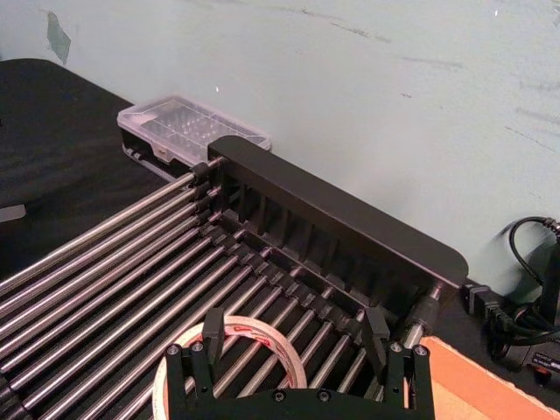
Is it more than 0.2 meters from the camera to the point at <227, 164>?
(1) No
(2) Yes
2

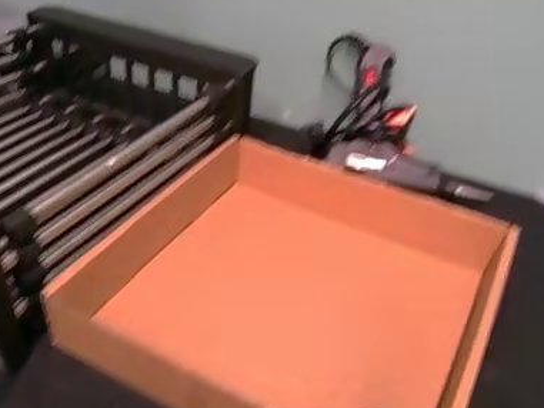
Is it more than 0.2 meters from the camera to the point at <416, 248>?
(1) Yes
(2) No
1

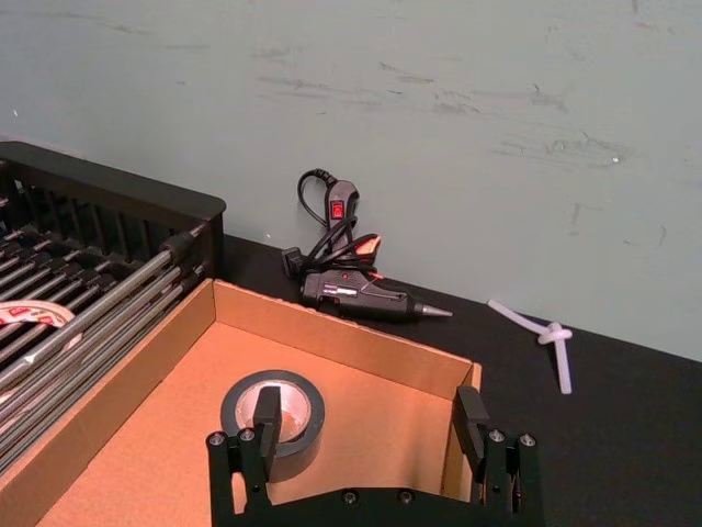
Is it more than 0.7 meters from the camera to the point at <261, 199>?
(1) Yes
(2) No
2

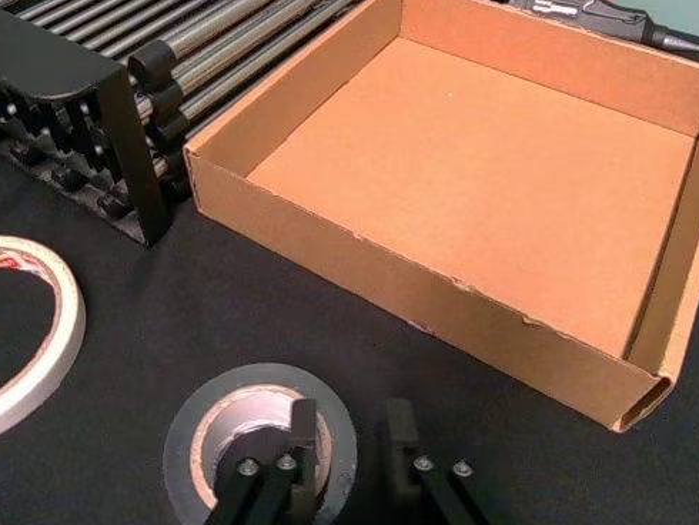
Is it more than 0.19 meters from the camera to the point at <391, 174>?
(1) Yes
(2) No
1

